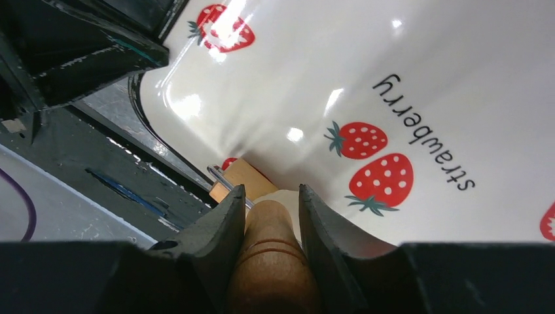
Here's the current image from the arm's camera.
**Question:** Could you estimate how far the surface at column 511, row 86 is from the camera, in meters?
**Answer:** 0.163 m

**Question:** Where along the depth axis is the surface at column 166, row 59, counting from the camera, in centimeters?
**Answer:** 20.1 cm

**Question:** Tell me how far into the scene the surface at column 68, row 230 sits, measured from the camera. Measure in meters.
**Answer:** 0.406 m

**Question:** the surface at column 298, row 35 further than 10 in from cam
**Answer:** no

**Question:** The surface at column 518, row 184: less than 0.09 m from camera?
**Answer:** no

